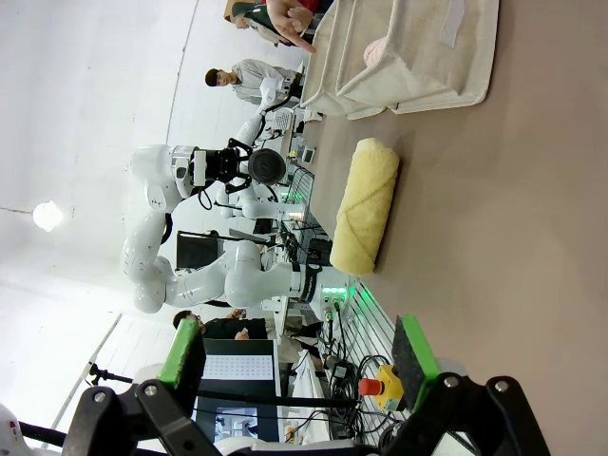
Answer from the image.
Q1. What is the maximum extent of the yellow towel, in meters? Number only.
A1. 0.227

Q2. How about the yellow towel, does it exceed 0.1 metres across? True or false?
A2. false

Q3. For this image, determine the depth of the yellow towel. I need it in meters. Number only.
A3. 0.545

